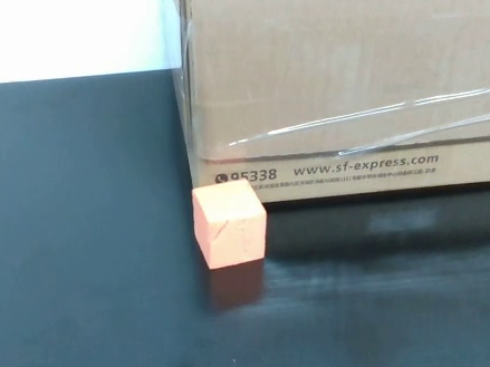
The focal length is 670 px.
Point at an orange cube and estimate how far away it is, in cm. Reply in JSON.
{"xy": [230, 223], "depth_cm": 38.2}
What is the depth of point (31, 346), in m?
0.36
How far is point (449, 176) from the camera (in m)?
0.44
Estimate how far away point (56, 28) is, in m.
0.62
